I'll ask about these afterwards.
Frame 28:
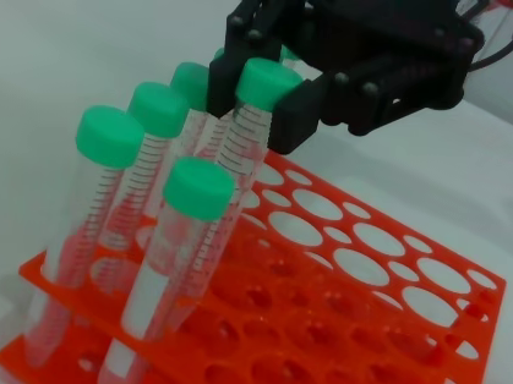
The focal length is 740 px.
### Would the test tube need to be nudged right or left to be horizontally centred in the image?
right

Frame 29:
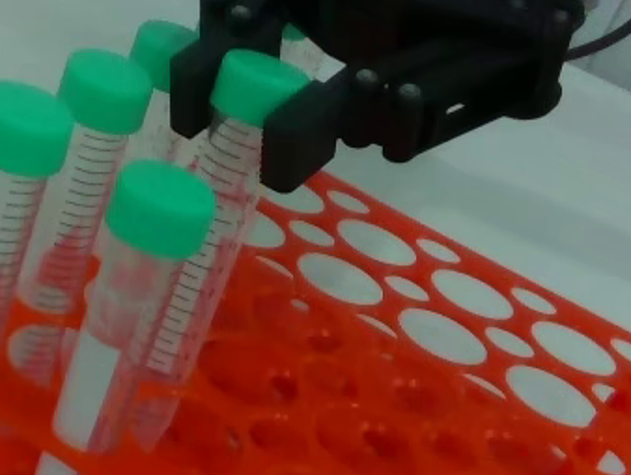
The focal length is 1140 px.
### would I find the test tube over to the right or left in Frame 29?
left

